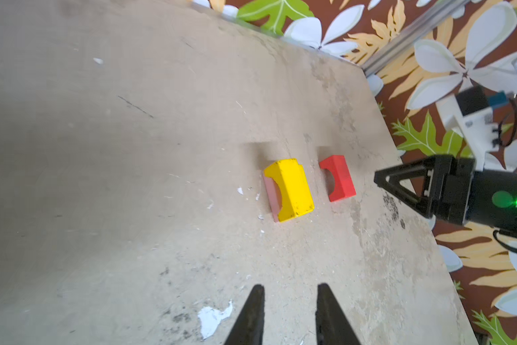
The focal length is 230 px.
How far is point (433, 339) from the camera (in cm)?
39.6
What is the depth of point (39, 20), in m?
0.178
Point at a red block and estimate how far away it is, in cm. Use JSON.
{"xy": [333, 163], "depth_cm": 32.7}
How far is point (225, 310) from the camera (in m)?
0.195
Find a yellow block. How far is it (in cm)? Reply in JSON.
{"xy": [284, 170], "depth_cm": 23.6}
